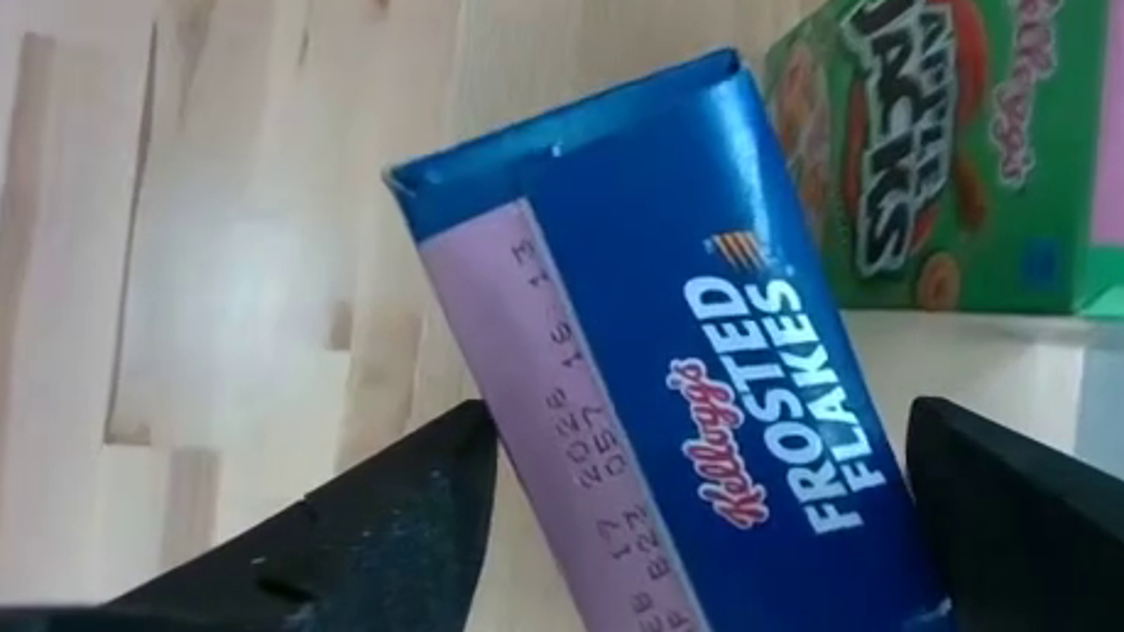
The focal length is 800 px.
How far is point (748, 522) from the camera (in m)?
0.084
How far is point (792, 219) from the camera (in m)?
0.084
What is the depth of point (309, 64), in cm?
32.7
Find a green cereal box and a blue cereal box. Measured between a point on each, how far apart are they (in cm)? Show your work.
Green cereal box: at (1051, 94), depth ≈ 11.0 cm
Blue cereal box: at (615, 246), depth ≈ 8.0 cm
Gap across the image ≈ 6.4 cm
Depth gap = 11.0 - 8.0 = 3.0 cm
Straight-line distance = √(gap across the image² + depth gap²) = √(6.4² + 3.0²) = 7.1 cm
